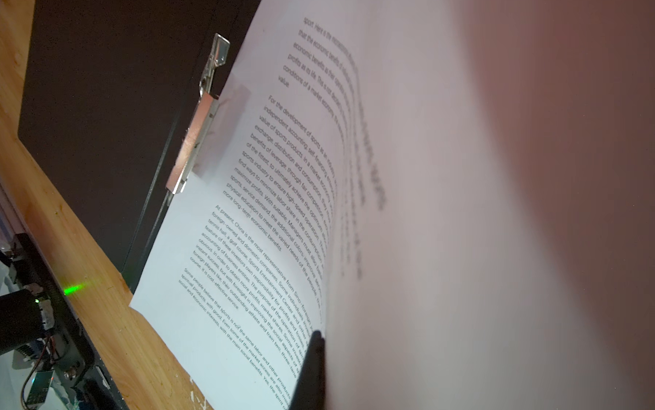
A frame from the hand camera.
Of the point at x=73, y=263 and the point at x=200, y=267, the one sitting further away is the point at x=73, y=263.
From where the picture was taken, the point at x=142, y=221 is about 22.6 centimeters away.
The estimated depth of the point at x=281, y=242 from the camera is 17.0 centimeters.
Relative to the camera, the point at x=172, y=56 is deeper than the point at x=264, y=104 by 2.7 centimeters.
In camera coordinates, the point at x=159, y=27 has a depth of 18.8 centimeters.
